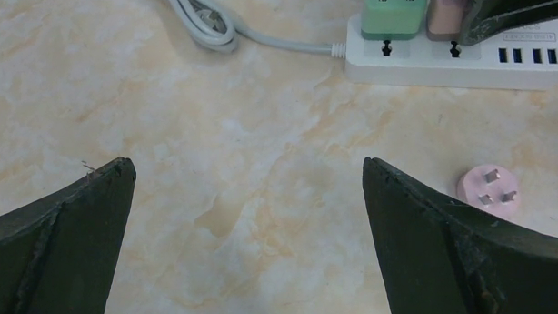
the strip near (459, 58) offset left or right - 6.2 inches right
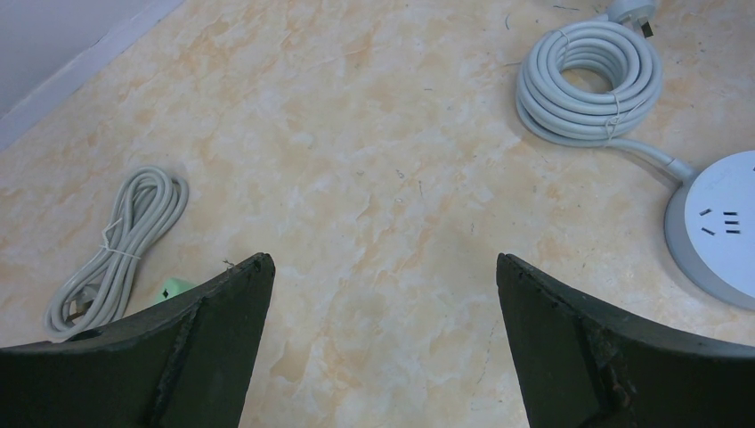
the round socket near (721, 232) offset left or right - 8.9 inches right
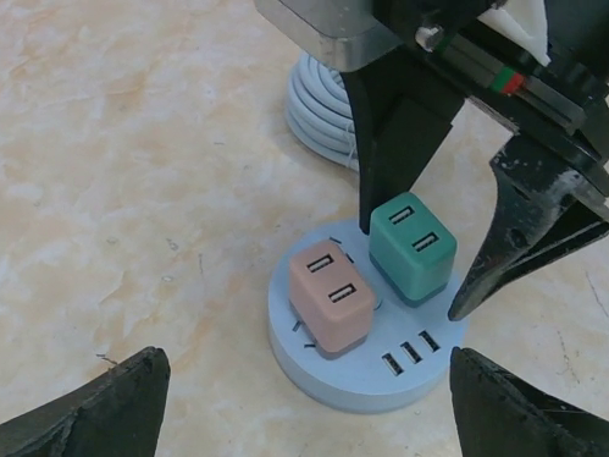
the socket near (343, 394) offset left or right - 0.7 inches right
